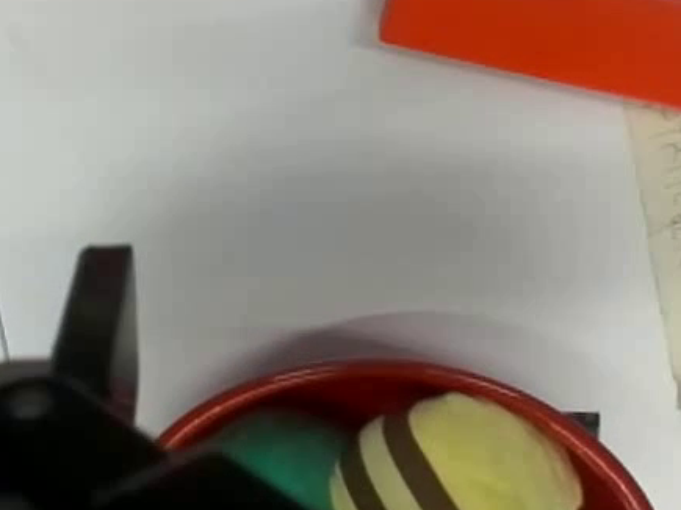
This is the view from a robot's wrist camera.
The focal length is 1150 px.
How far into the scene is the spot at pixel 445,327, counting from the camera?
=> Looks like 34.7 centimetres.
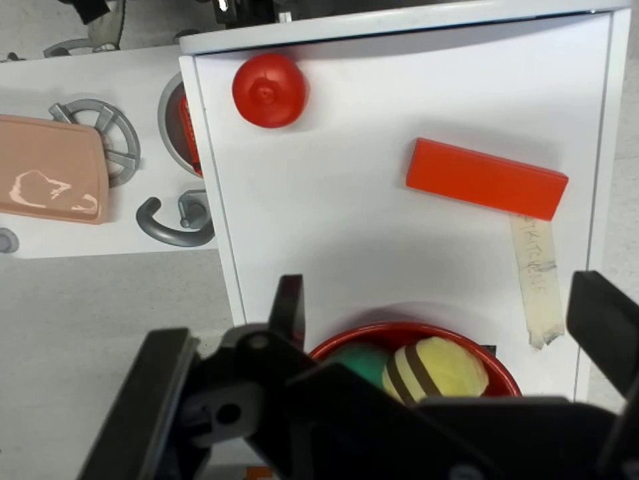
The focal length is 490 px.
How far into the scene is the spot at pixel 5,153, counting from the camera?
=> Looks like 73.0 centimetres.
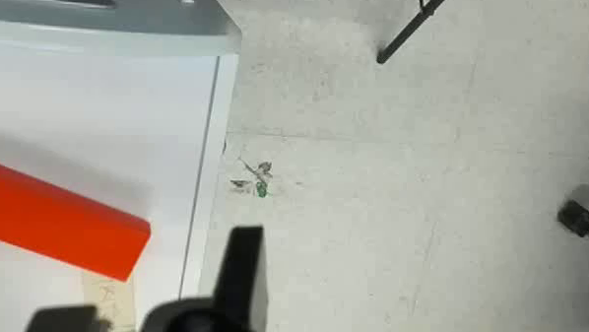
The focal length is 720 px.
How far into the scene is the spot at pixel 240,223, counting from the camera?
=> Looks like 127.1 centimetres.
